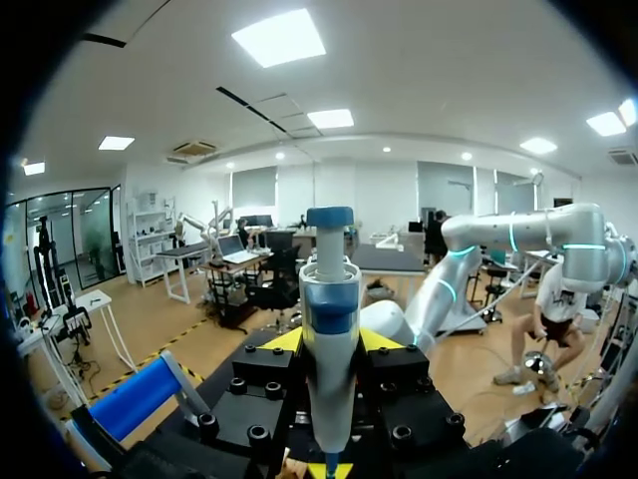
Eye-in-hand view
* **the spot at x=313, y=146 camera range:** 3.82 m
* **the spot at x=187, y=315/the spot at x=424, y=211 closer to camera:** the spot at x=187, y=315
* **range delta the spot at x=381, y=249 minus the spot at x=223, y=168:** -2.30 m
